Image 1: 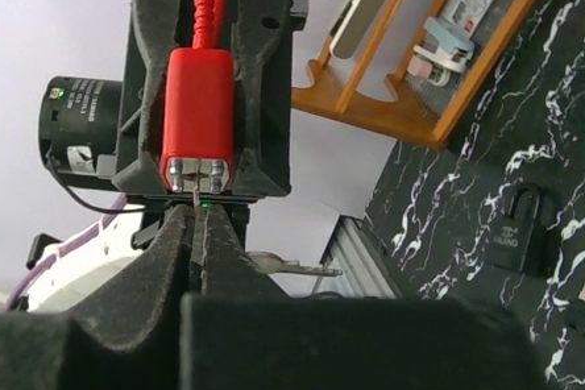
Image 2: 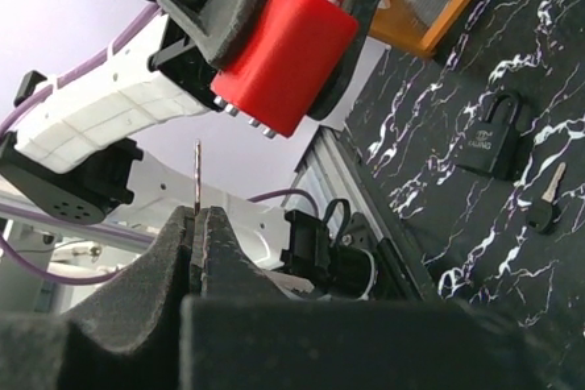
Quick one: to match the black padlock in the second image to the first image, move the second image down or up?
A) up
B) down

B) down

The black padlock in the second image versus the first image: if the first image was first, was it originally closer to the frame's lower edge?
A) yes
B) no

A) yes

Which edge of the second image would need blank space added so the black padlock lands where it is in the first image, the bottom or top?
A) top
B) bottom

A) top

